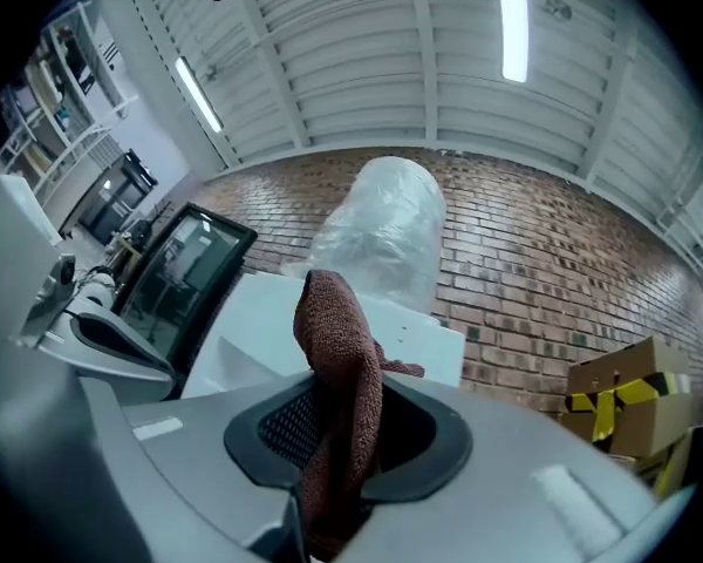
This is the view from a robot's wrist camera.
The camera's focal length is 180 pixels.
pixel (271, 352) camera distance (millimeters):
168
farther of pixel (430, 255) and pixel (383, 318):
pixel (430, 255)
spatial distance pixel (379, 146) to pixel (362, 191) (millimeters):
1493
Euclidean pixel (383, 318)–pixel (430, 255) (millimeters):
197
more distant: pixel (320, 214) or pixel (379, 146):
pixel (379, 146)
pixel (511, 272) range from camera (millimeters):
565
